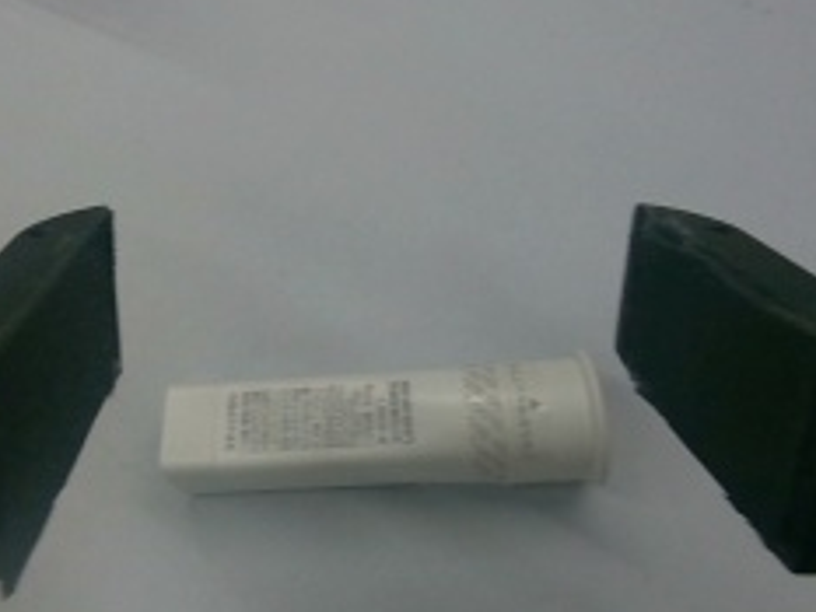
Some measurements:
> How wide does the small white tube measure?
around 21 millimeters
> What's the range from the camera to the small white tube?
around 146 millimeters
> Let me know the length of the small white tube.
around 87 millimeters
